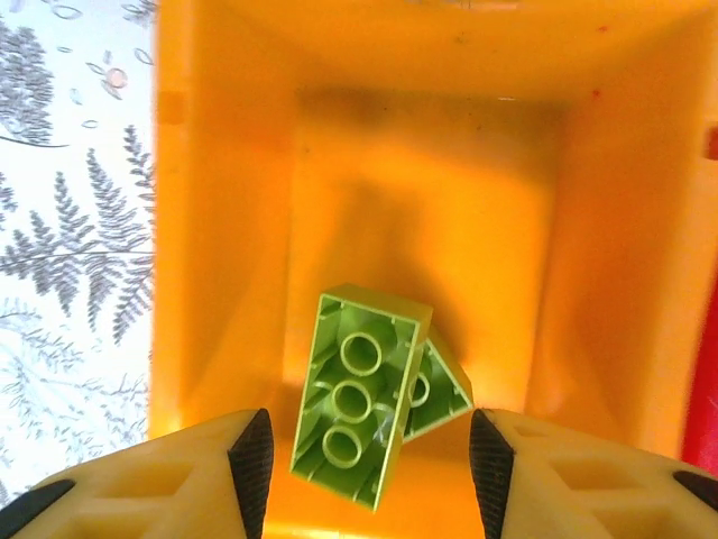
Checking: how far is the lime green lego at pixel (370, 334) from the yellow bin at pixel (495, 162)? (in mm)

79 millimetres

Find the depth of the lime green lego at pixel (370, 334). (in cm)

12.8 centimetres

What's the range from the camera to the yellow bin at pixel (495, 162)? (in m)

0.158 metres

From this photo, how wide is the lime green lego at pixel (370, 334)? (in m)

0.034 metres

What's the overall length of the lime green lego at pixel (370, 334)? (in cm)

6.3 centimetres

